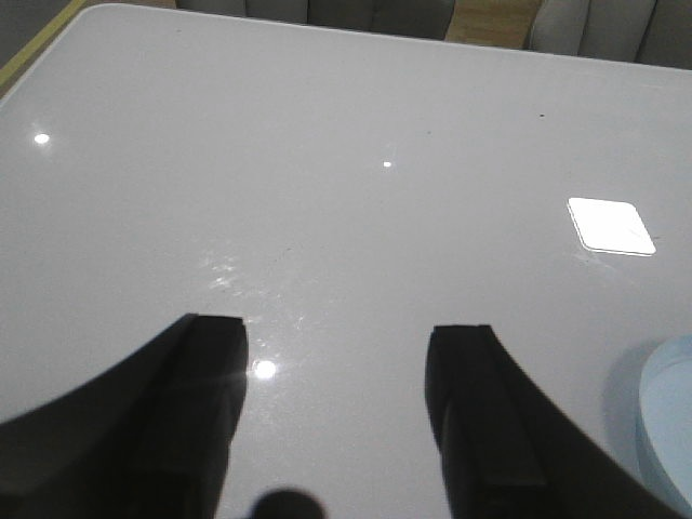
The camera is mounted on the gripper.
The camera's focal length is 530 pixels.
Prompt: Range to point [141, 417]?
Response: 8.2 cm.

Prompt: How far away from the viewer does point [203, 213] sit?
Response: 48.5 cm.

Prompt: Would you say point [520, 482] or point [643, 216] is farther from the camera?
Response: Point [643, 216].

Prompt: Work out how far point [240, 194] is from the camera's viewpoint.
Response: 50.9 cm.

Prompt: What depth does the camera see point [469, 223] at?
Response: 51.4 cm.

